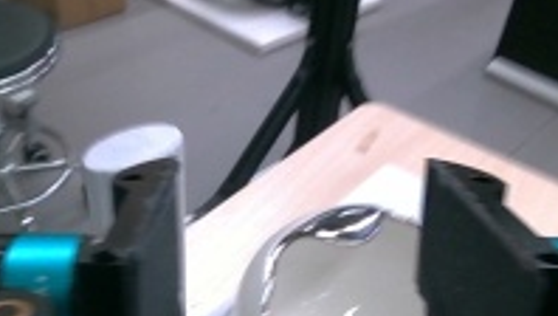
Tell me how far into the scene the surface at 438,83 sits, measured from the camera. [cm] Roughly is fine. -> 208 centimetres
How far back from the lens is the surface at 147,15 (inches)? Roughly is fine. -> 90 inches
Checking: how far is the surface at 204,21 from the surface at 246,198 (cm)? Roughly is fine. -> 179 centimetres
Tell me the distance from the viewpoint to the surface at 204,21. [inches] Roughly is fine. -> 88 inches
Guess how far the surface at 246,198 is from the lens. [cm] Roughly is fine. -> 54 centimetres
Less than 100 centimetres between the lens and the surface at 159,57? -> nope
